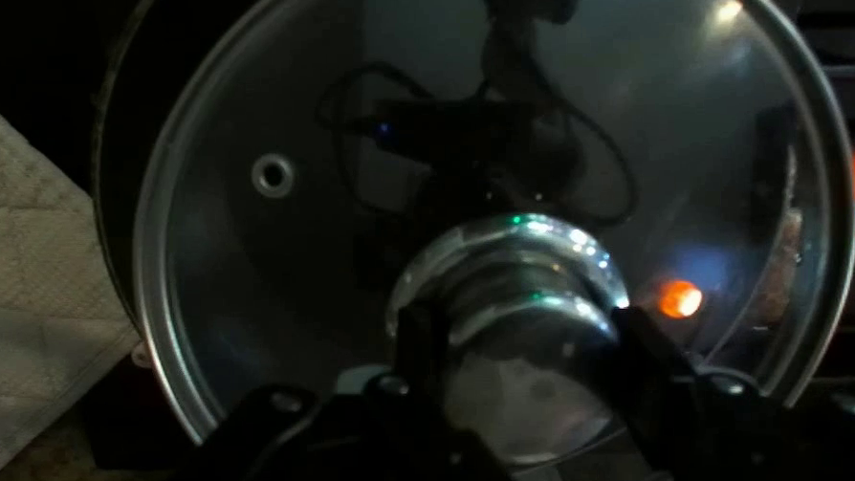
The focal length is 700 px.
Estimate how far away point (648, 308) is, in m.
0.200
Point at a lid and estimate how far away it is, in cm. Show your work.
Position in the image: (474, 76)
Edge pixels: (141, 197), (845, 146)
Apparent size = √((845 - 141)² + (197 - 146)²) = 706 px
True size ≈ 17.8 cm
Distance = focal length · true size / apparent size = 700 · 17.8 / 706 = 17.6 cm
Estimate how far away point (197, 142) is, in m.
0.174
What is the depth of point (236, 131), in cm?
17.4
